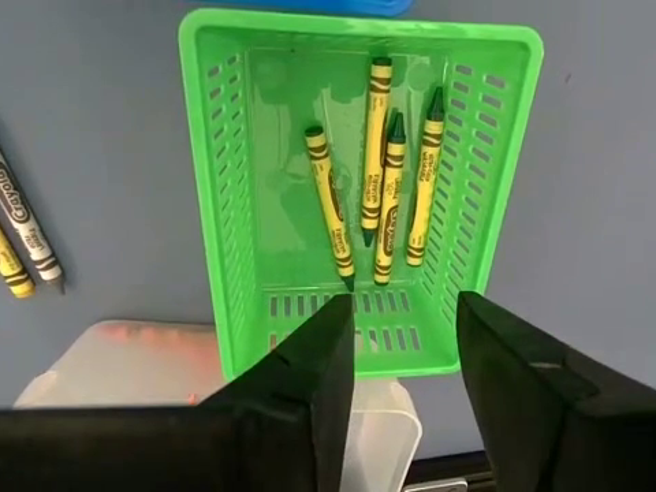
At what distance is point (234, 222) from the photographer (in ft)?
0.61

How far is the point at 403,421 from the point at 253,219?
12.9cm

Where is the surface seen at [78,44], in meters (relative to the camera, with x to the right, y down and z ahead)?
(-0.097, -0.079, 0.179)

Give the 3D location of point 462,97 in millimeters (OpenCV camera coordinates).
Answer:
(56, -61, 178)

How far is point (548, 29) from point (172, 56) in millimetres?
160

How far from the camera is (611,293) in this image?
0.27m

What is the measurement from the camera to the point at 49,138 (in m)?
0.20

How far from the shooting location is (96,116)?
7.60 inches

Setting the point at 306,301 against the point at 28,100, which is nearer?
the point at 28,100

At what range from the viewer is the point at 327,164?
20.3 cm

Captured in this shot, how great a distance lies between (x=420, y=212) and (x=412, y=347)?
6.6 cm

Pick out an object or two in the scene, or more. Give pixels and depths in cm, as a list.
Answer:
- green basket (241, 260): 20.0 cm

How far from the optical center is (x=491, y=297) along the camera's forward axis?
26.1cm

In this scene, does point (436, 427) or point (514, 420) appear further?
point (436, 427)

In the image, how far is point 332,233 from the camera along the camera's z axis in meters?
0.22

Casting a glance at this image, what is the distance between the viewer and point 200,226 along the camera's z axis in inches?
8.80

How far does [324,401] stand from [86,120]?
178 millimetres

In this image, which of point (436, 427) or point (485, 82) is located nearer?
point (485, 82)
